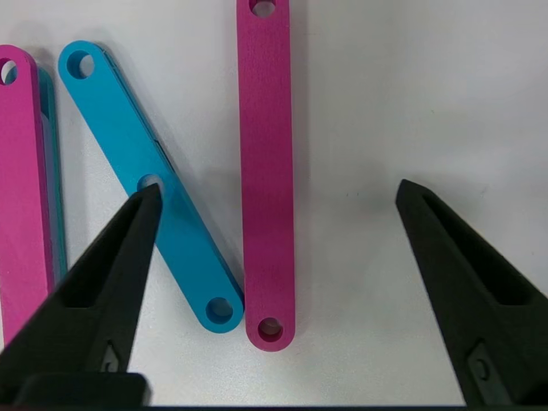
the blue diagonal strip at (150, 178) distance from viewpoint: 0.133 m
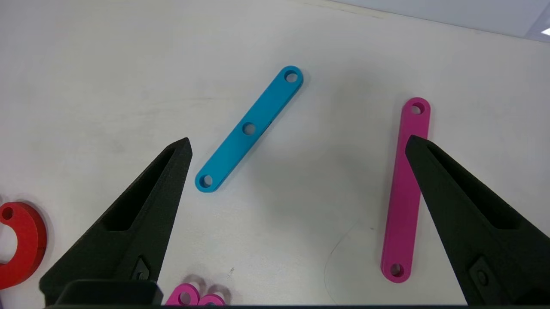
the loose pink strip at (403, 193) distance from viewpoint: 0.192 m
